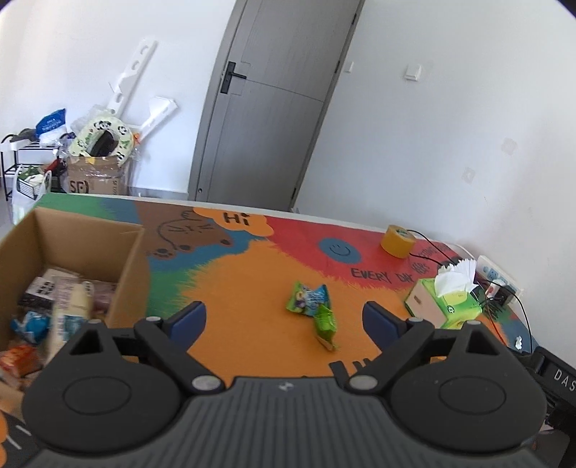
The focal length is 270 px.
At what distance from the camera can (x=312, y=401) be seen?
0.176 feet

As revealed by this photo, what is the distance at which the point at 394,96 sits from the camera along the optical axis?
3.765 feet

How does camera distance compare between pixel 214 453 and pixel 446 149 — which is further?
pixel 446 149

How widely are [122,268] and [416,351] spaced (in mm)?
292

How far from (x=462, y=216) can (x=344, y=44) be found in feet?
5.077

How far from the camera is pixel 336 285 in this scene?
43.5cm

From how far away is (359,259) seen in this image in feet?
1.744

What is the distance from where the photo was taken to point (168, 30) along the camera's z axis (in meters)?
1.189

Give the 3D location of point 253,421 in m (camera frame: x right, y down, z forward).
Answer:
(-0.007, 0.038, 0.047)

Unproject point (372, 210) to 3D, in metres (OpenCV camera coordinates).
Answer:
(0.436, -0.154, 1.287)

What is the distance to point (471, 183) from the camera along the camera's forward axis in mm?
764

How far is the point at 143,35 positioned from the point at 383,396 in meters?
1.968

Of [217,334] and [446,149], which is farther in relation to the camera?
[446,149]

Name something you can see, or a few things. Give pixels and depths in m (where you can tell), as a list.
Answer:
- open cardboard box (126, 266)
- tape roll (397, 240): 0.586 m

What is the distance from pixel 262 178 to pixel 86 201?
165.5cm

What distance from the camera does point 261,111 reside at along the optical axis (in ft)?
5.597

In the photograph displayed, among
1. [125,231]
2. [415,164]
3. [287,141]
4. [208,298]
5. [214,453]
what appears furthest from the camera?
[287,141]

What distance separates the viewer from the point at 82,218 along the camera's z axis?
22.3cm
